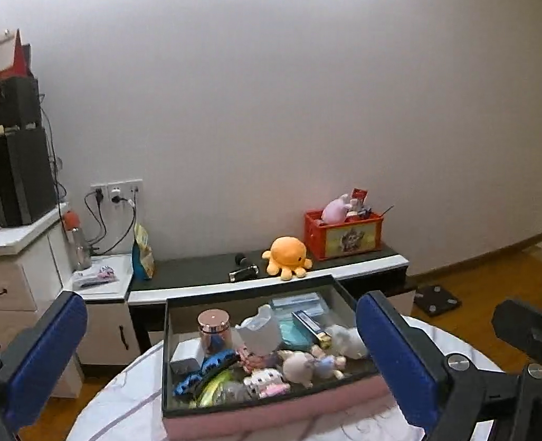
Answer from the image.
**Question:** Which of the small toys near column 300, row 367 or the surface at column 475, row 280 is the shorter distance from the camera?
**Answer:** The small toys near column 300, row 367.

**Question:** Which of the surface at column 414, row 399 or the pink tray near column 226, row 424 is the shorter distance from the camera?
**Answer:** The surface at column 414, row 399.

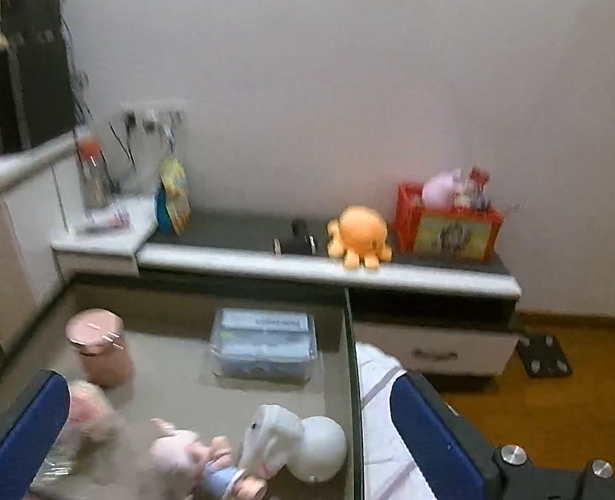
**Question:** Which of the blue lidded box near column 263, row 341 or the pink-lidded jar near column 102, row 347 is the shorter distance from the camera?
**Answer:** The pink-lidded jar.

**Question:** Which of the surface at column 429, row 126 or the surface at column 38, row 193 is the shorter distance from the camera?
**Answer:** The surface at column 38, row 193.

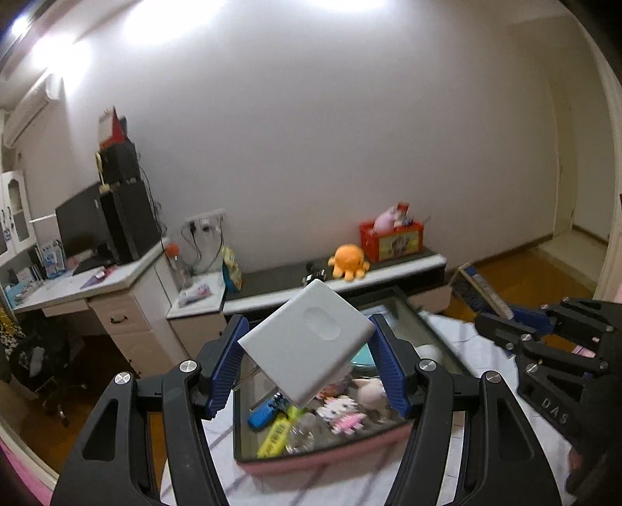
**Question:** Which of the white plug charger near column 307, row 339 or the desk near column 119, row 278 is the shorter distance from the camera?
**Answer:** The white plug charger.

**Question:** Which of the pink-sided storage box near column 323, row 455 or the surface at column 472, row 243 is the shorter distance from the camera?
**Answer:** The pink-sided storage box near column 323, row 455.

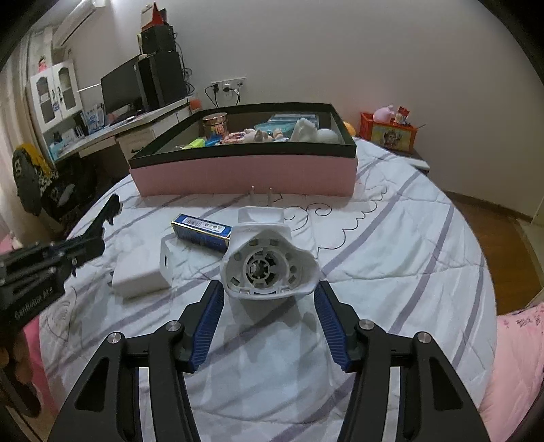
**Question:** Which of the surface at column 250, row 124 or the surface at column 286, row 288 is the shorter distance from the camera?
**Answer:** The surface at column 286, row 288.

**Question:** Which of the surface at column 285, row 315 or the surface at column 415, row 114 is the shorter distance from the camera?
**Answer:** The surface at column 285, row 315.

